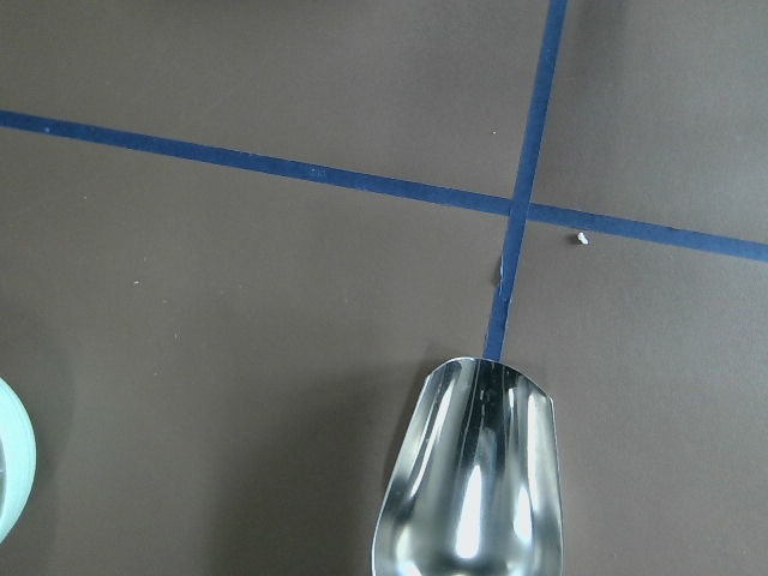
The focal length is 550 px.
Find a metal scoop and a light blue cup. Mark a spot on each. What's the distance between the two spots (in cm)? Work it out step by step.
Metal scoop: pixel (471, 509), depth ~ 29.1 cm
Light blue cup: pixel (17, 437), depth ~ 29.9 cm
Difference across the image ~ 24.6 cm
Depth difference = 29.9 - 29.1 = 0.8 cm
Total distance = sqrt(difference across the image**2 + depth difference**2) = sqrt(24.6**2 + 0.8**2) = 24.6 cm
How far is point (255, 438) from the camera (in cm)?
32.7
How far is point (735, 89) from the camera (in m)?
0.32
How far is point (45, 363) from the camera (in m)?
0.33
